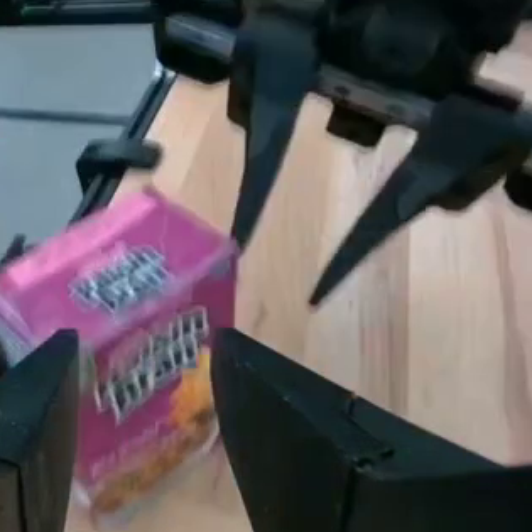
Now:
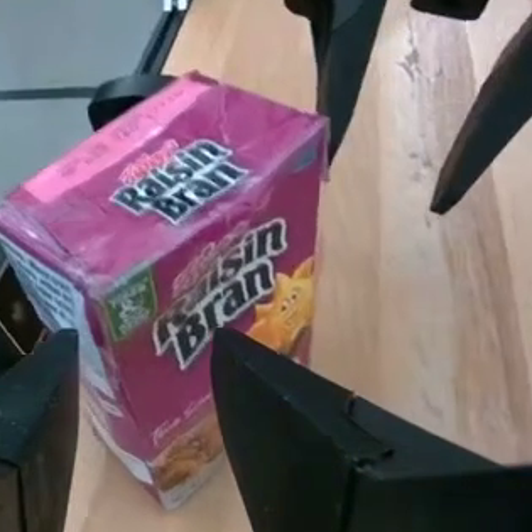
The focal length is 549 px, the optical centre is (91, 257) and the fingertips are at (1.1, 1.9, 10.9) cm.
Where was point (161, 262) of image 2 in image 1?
[100, 340]
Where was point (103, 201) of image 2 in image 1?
[64, 289]
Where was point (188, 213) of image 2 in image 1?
[125, 303]
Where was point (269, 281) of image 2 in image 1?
[193, 352]
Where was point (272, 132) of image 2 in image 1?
[196, 245]
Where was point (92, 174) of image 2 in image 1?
[58, 266]
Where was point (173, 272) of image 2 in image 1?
[109, 348]
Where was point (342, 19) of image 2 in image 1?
[254, 152]
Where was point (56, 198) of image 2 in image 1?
[30, 283]
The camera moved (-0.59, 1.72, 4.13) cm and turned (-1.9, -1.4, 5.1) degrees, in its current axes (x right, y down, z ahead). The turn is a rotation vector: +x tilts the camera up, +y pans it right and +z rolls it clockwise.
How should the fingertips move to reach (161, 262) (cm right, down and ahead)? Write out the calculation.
Same point in image 1: (100, 340)
Lens distortion: small
Corrected for the turn = (100, 340) rotated by (1.9, 1.4, -5.1) degrees = (120, 320)
Disparity in y = 320 - 262 = 58 px
Pixels from centre = 320 - 257 = 63 px
Depth = (focal length × move down - pixels from centre × move ahead) / disparity = (549 × 1.72 - 63 × 4.13) / 58 = (944.28 - 260.19) / 58 = 684.09 / 58 = 11.8 cm
Right of the camera = (x - centre x) × depth / focal length = (161 - 91) × 11.8 / 549 = 1.5 cm
Down from the camera = (y - centre y) × depth / focal length = (262 - 257) × 11.8 / 549 = 0.1 cm
Offset = (right, down, depth) - fingertips = (1.5, 0.1, 11.8) - (1.1, 1.9, 10.9) = (0.4, -1.8, 0.9) cm
Between the fingers? maybe
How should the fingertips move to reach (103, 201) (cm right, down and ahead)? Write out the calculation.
Same point in image 1: (64, 289)
Lens distortion: small
Corrected for the turn = (64, 289) rotated by (1.9, 1.4, -5.1) degrees = (80, 272)
Disparity in y = 272 - 201 = 71 px
Pixels from centre = 272 - 257 = 15 px
Depth = (focal length × move down - pixels from centre × move ahead) / disparity = (549 × 1.72 - 15 × 4.13) / 71 = (944.28 - 61.95) / 71 = 882.33 / 71 = 12.4 cm
Right of the camera = (x - centre x) × depth / focal length = (103 - 91) × 12.4 / 549 = 0.3 cm
Down from the camera = (y - centre y) × depth / focal length = (201 - 257) × 12.4 / 549 = -1.3 cm
Offset = (right, down, depth) - fingertips = (0.3, -1.3, 12.4) - (1.1, 1.9, 10.9) = (-0.8, -3.2, 1.5) cm
Between the fingers? no
